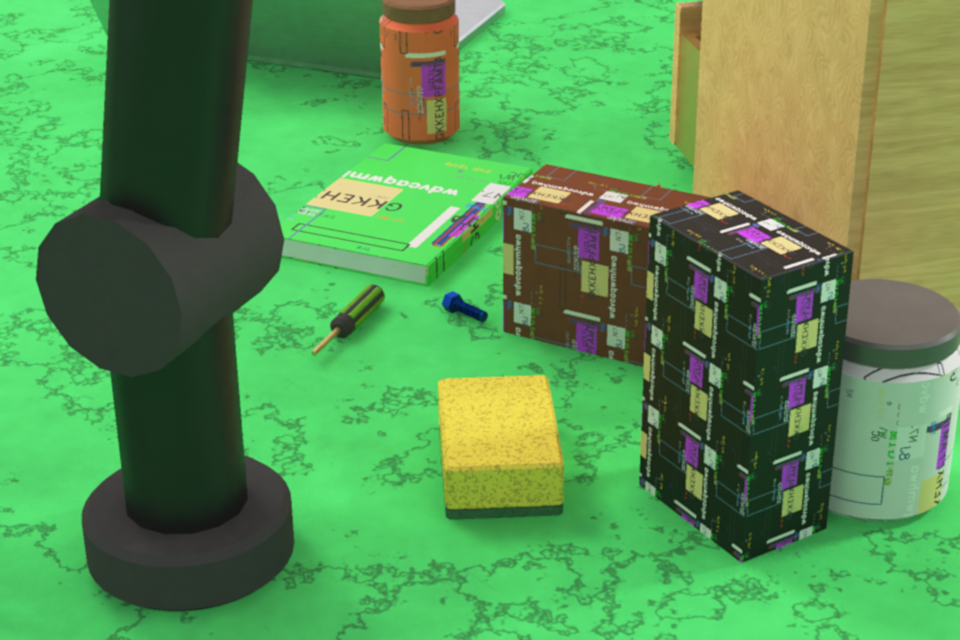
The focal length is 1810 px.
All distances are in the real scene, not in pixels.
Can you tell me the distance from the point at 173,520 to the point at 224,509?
1.07 inches

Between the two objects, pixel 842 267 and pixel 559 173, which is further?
pixel 559 173

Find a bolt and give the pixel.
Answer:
[459, 305]

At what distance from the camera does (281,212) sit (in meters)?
1.389

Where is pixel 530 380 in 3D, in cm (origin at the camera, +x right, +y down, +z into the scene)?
(3.0, 3.6, 108.7)

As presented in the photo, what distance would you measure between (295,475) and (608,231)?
252 millimetres

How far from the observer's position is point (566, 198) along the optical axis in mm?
1163

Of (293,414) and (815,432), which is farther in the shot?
(293,414)

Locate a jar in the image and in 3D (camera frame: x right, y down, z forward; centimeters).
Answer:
[420,70], at (-4.8, -20.3, 147.1)

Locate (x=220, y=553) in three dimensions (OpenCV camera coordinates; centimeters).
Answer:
(-13.4, 12.0, 93.3)

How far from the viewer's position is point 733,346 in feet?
3.060

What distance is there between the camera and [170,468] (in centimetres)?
92.7

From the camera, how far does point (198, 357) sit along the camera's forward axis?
903 millimetres

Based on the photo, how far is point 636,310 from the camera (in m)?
1.154

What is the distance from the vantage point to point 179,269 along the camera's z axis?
0.853 meters

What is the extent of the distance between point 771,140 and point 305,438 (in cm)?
35.9

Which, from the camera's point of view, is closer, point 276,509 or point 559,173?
point 276,509

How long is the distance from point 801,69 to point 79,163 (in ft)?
2.096

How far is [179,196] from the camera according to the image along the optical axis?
0.853 m
